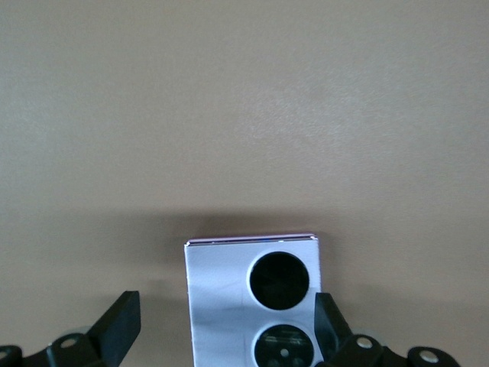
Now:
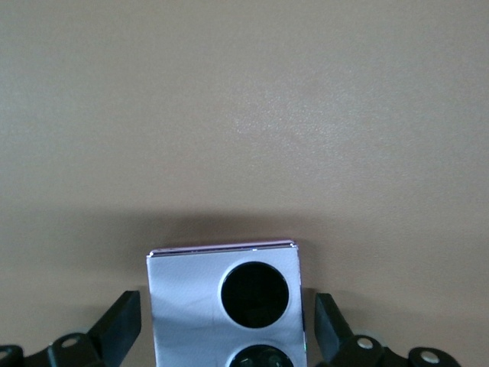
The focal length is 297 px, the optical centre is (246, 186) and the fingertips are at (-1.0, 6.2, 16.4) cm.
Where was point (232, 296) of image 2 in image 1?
[259, 281]
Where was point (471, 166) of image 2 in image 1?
[470, 155]
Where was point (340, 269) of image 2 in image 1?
[353, 255]
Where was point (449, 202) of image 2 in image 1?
[451, 190]
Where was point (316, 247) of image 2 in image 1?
[331, 236]
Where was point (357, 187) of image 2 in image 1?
[365, 180]
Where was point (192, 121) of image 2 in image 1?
[212, 130]
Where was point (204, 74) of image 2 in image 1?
[220, 87]
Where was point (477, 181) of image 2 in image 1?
[477, 168]
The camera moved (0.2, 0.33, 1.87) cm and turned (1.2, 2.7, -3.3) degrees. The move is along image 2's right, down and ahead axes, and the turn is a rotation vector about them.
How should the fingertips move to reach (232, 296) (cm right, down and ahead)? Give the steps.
Match in image 1: (259, 281)
Lens distortion: small
Corrected for the turn = (259, 281) rotated by (-1.2, -2.7, 3.3) degrees = (239, 288)
Shift in y = 288 - 296 = -8 px, too small to triangulate
Depth by eye ≈ 13.9 cm
Right of the camera = (x - centre x) · depth / focal length = (232 - 246) · 13.9 / 297 = -0.7 cm
Down from the camera = (y - centre y) · depth / focal length = (296 - 186) · 13.9 / 297 = 5.1 cm
From the fingertips = (right, down, depth) - fingertips = (-0.7, 5.1, 13.9) - (-1.0, 6.2, 16.4) = (0.3, -1.1, -2.5) cm
Would the fingertips close on that exact spot? maybe
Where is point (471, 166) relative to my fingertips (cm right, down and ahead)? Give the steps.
Match in image 1: (470, 155)
Lens distortion: small
Corrected for the turn = (470, 155) rotated by (-1.2, -2.7, 3.3) degrees = (450, 174)
Shift in x = 450 - 471 = -21 px
Pixels from centre = 450 - 246 = 204 px
Depth = (focal length · move right - pixels from centre · move ahead) / shift = (297 · 0.2 - 204 · 1.87) / (-21) = (59.4 - 381.48) / (-21) = -322.08 / (-21) = 15.3 cm
Right of the camera = (x - centre x) · depth / focal length = (471 - 246) · 15.3 / 297 = 11.6 cm
Down from the camera = (y - centre y) · depth / focal length = (166 - 186) · 15.3 / 297 = -1.0 cm
From the fingertips = (right, down, depth) - fingertips = (11.6, -1.0, 15.3) - (-1.0, 6.2, 16.4) = (12.6, -7.2, -1.1) cm
Would the fingertips close on that exact spot? no
